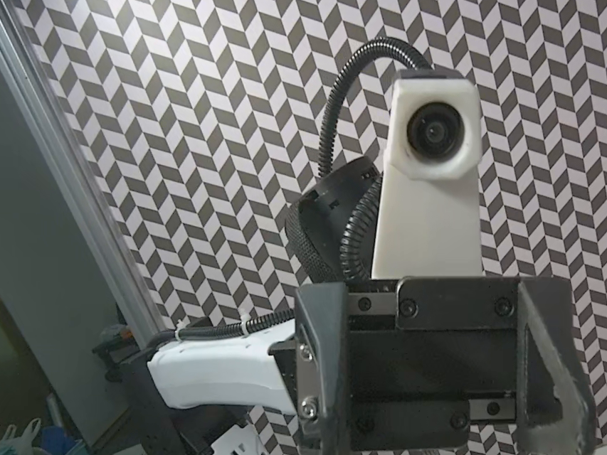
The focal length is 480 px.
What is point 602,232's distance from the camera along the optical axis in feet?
2.071

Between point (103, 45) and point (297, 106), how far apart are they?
0.244 metres

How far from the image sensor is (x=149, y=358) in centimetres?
46.7

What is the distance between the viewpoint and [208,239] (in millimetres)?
721

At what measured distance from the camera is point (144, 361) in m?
0.467

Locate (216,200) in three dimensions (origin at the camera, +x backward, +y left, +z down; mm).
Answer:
(-709, 109, -29)

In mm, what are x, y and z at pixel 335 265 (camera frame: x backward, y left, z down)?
(-270, -21, 22)

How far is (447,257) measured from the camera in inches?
7.57

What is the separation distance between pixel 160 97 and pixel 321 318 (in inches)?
23.32

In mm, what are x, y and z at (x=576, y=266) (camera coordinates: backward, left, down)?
(-646, -410, 52)

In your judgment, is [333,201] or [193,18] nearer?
[333,201]

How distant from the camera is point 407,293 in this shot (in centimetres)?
18.3

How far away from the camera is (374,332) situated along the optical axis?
19.4cm

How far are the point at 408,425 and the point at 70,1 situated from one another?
2.217 feet

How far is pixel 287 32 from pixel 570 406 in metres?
0.616

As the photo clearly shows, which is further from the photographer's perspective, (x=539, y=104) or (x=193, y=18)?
(x=193, y=18)

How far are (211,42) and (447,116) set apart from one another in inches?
21.62

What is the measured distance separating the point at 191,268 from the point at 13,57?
302 mm

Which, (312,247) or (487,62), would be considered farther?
(487,62)

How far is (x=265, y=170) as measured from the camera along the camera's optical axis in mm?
693

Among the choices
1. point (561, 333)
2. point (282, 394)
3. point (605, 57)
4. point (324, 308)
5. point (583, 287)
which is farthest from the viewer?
point (583, 287)

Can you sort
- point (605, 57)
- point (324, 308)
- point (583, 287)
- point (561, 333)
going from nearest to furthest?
point (561, 333)
point (324, 308)
point (605, 57)
point (583, 287)

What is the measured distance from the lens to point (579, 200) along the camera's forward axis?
631 mm
